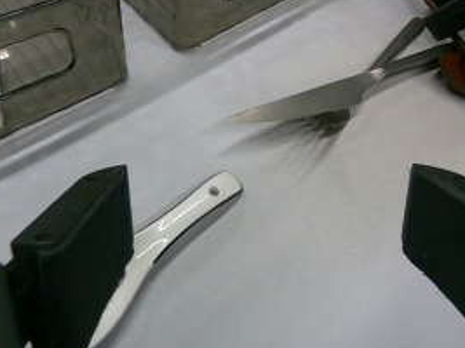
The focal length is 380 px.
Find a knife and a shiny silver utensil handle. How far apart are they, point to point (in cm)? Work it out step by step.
Knife: pixel (336, 94), depth ≈ 25.4 cm
Shiny silver utensil handle: pixel (413, 26), depth ≈ 31.9 cm
Offset across the image ≈ 10.8 cm
Depth offset = 31.9 - 25.4 = 6.5 cm
Distance = sqrt(offset across the image^2 + depth offset^2) = sqrt(10.8^2 + 6.5^2) = 12.6 cm
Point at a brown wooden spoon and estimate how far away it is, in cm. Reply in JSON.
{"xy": [457, 70], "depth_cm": 28.3}
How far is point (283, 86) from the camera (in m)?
0.27
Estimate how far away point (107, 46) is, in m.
0.22
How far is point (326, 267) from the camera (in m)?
0.21
